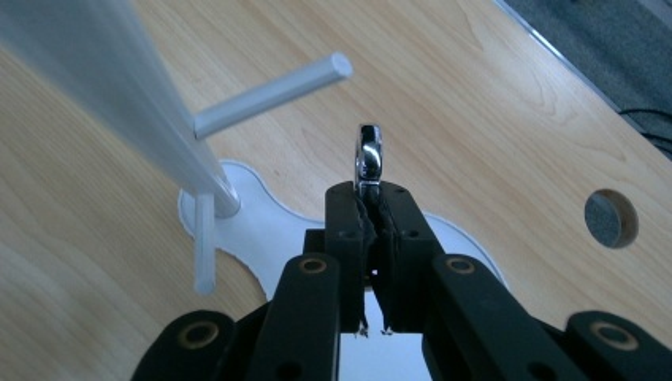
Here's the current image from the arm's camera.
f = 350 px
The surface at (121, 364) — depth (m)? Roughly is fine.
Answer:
I'd estimate 0.21 meters.
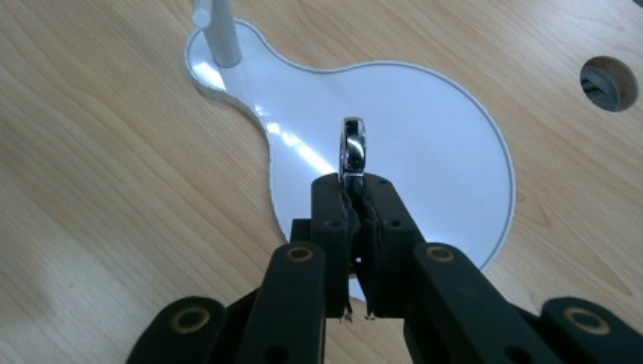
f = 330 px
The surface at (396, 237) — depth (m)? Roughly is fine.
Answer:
I'd estimate 0.08 meters.
